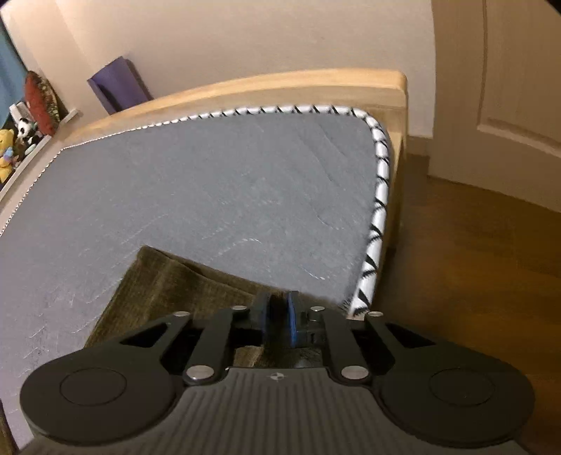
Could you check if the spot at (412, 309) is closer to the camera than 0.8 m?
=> Yep
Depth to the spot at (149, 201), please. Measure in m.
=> 0.362 m
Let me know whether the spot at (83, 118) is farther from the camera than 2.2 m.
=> Nope
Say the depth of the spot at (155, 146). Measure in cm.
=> 47.7 cm
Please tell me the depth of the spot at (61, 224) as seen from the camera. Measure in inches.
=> 18.4 in
